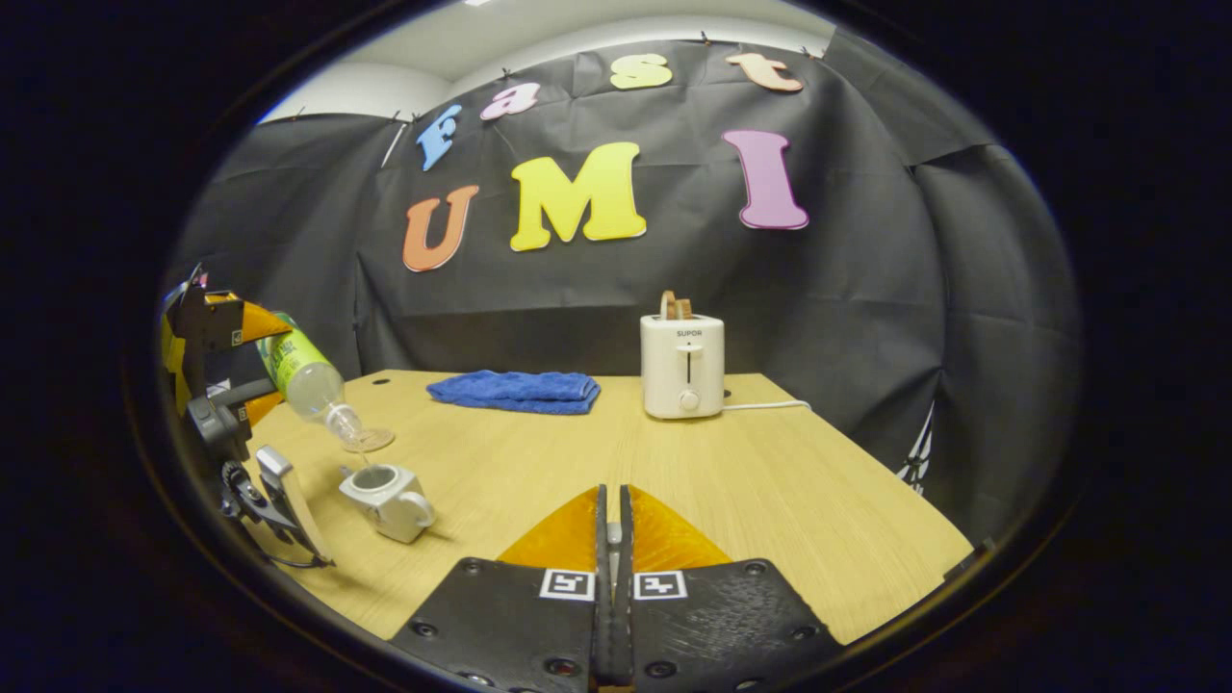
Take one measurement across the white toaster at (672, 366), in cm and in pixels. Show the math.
Actual size ≈ 12.5 cm
Edges: (641, 366), (724, 366)
Size in the image = 724 - 641 = 83 px
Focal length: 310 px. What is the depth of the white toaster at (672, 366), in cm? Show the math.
Distance = focal length × actual size / size in the image = 310 × 12.5 / 83 = 46.7 cm
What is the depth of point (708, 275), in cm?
61.2
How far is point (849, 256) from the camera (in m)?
0.499
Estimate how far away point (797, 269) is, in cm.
55.4
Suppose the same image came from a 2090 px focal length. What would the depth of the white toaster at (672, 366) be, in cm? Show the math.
Distance = focal length × actual size / size in the image = 2090 × 12.5 / 83 = 314.8 cm
